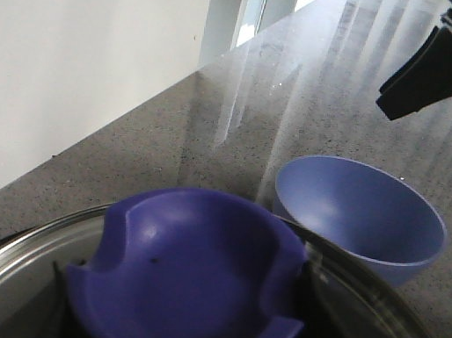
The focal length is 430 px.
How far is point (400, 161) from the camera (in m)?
0.597
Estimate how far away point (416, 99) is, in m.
0.339
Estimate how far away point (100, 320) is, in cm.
9.2
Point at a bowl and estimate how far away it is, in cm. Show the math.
Location: (183, 290)
Edges: (66, 280), (292, 286)
Size in pixels = √((292 − 66)² + (286 − 280)²) = 226 px
Real size ≈ 5.4 cm
Depth = focal length × real size / size in pixels = 430 × 5.4 / 226 = 10.3 cm
